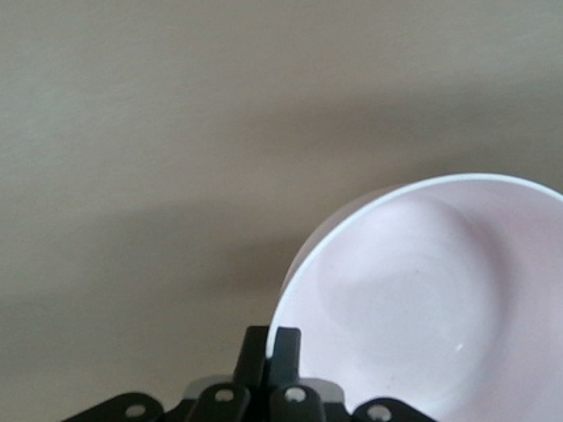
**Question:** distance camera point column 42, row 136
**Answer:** approx. 28.1 centimetres

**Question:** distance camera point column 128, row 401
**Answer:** approx. 11.8 centimetres

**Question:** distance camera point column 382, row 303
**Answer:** approx. 19.9 centimetres

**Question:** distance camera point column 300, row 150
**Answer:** approx. 29.4 centimetres

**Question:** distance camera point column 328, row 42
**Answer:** approx. 28.6 centimetres

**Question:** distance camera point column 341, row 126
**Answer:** approx. 29.4 centimetres

